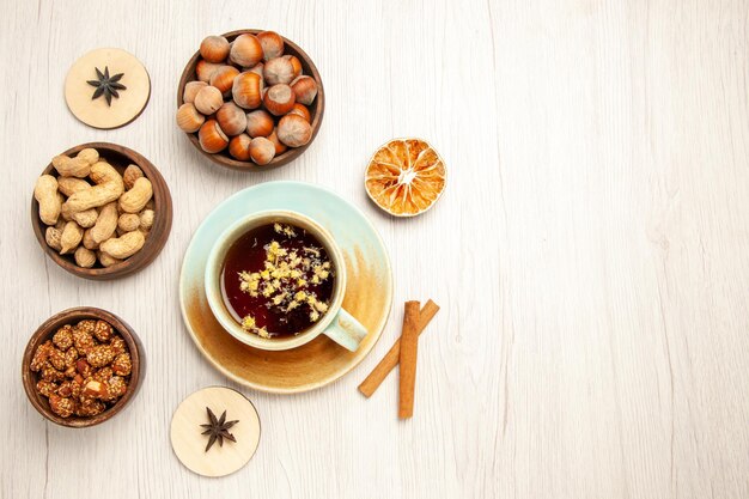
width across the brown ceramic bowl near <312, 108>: 3.9 in
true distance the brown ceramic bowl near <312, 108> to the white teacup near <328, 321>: 6.1 in
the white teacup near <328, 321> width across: 3.6 in
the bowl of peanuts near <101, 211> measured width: 3.8 in
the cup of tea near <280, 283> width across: 3.7 in
